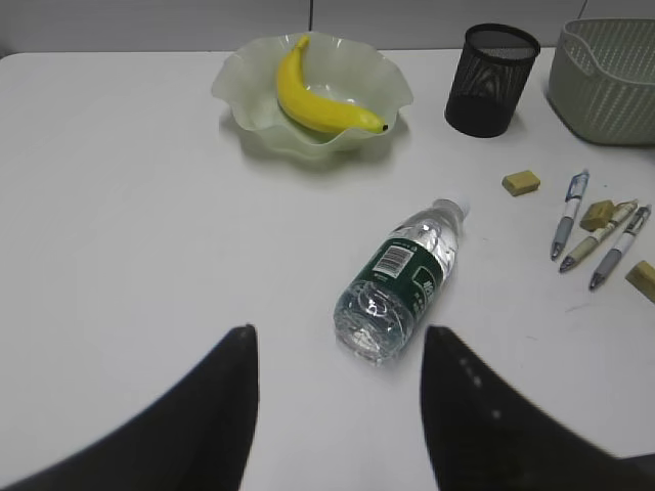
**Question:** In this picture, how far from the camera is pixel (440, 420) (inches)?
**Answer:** 4.0 in

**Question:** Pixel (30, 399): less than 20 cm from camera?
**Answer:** no

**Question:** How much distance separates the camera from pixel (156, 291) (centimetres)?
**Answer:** 41.1 cm

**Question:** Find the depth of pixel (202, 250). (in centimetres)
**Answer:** 44.3 cm

